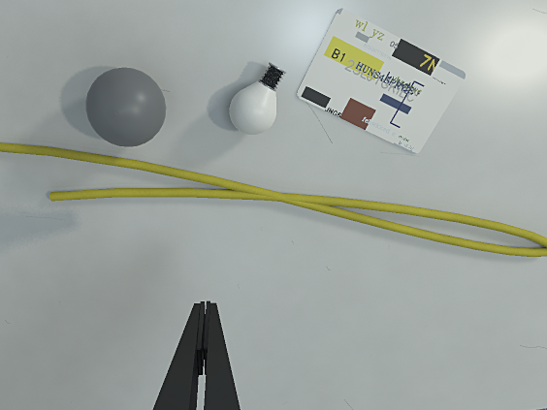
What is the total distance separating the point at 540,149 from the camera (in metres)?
0.284

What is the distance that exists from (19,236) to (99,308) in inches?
2.86

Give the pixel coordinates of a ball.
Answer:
[125,107]

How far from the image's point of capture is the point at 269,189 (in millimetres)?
277

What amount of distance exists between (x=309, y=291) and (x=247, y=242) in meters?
0.057

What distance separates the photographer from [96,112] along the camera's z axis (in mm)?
213

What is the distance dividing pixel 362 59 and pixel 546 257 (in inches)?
7.42

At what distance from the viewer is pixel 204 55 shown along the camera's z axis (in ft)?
0.807

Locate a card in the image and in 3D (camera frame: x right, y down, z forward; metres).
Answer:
(379,81), at (0.062, -0.073, 0.260)

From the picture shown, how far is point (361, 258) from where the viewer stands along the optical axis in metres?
0.300

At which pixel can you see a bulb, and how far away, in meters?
[257,104], 0.233 meters

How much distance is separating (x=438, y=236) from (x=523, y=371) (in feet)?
0.464

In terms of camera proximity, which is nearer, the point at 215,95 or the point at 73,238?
the point at 215,95

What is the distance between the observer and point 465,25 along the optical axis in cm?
25.4

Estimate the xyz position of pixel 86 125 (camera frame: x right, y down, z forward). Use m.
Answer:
(-0.114, -0.048, 0.253)

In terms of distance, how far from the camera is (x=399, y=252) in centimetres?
30.1

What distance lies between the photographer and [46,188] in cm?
26.4

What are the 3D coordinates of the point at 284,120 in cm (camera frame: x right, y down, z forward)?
(0.6, -5.1, 26.3)
